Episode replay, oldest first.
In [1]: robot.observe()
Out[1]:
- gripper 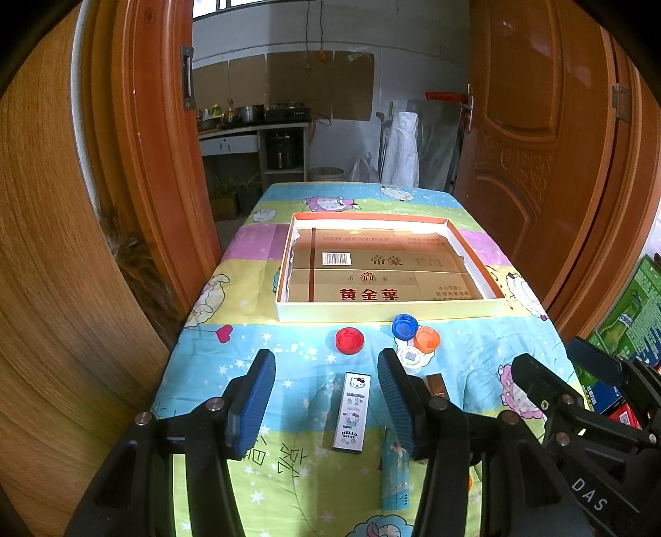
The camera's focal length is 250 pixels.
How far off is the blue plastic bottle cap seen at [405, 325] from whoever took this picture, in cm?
around 28.0 cm
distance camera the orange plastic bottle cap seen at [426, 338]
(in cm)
around 26.5 cm
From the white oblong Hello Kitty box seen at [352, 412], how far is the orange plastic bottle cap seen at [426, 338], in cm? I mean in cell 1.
around 12.1 cm
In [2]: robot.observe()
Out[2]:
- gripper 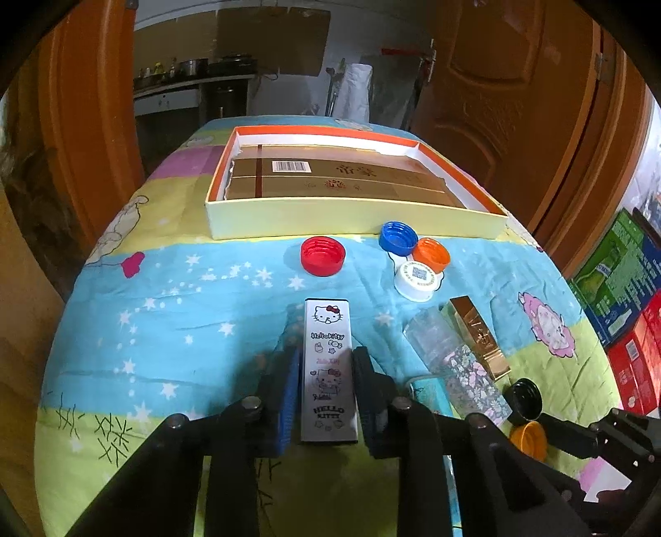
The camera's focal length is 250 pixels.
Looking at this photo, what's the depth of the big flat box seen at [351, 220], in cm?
around 19.2 cm
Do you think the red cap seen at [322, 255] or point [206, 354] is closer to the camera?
point [206, 354]
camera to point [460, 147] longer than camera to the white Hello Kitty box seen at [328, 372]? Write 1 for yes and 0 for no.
1
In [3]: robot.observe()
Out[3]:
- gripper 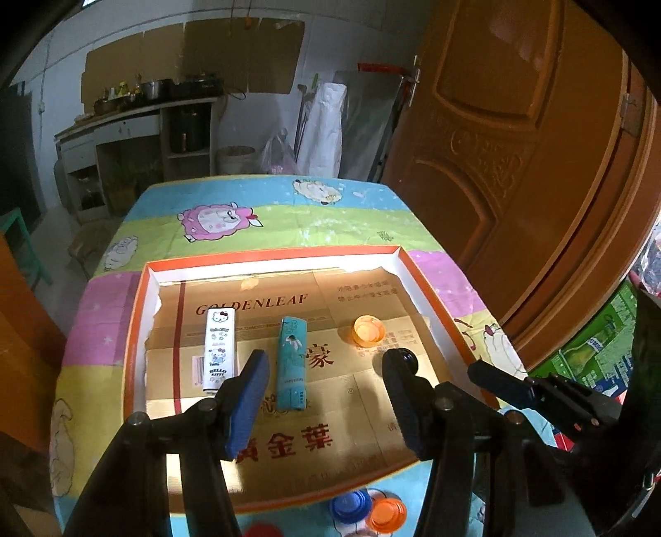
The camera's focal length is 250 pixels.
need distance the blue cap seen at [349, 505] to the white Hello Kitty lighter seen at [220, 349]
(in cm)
around 15.4 cm
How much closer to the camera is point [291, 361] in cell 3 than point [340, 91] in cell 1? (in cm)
146.6 cm
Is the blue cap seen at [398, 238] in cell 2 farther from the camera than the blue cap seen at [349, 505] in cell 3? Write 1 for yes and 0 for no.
1
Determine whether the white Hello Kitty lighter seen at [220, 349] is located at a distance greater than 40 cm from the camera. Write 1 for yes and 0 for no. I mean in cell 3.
0
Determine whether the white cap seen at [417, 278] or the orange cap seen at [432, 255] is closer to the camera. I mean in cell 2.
the white cap
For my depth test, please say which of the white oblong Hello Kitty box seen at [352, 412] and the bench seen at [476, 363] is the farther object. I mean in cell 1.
the bench
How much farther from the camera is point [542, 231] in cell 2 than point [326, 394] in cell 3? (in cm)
29.0 cm
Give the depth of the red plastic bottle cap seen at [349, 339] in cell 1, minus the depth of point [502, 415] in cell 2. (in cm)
17.3 cm
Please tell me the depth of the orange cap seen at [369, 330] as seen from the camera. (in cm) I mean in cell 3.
around 23.3 cm
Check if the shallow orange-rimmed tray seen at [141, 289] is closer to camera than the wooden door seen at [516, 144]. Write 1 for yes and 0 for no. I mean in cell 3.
1
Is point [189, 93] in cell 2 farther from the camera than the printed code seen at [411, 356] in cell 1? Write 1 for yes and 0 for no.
1
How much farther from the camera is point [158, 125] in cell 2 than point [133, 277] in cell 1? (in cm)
102.0 cm
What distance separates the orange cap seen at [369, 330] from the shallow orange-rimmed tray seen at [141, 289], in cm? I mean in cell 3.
around 22.2 cm
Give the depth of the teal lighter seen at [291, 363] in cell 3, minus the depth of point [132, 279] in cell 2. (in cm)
5.3 cm
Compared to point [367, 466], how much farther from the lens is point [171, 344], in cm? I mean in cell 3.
around 3.2 cm
